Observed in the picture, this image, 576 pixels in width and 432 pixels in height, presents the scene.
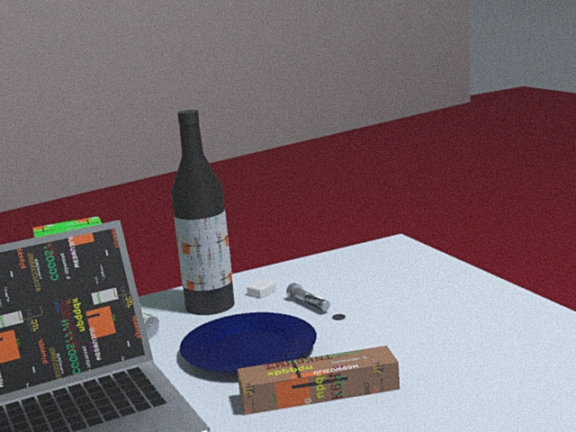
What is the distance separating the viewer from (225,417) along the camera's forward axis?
959 millimetres

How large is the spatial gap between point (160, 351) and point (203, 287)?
132 millimetres

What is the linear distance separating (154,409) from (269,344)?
214 millimetres

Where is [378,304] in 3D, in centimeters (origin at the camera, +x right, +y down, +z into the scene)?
(13.3, 13.1, 123.5)

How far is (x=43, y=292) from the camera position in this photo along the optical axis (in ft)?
3.433

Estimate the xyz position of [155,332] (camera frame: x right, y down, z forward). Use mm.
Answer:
(-189, 166, 1188)

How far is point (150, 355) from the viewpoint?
42.86 inches

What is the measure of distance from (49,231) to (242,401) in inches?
16.54

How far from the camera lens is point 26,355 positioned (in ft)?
3.370

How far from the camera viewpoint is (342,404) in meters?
0.966

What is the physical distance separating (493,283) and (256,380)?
0.480 m

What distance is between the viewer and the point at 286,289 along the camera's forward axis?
1273 millimetres

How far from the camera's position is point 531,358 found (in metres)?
1.038

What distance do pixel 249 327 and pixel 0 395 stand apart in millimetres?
345

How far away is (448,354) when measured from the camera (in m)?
1.066

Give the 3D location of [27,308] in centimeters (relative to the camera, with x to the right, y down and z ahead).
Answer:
(-32.5, 11.5, 103.6)

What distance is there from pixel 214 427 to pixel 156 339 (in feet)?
0.880

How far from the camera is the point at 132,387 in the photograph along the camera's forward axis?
1018 mm
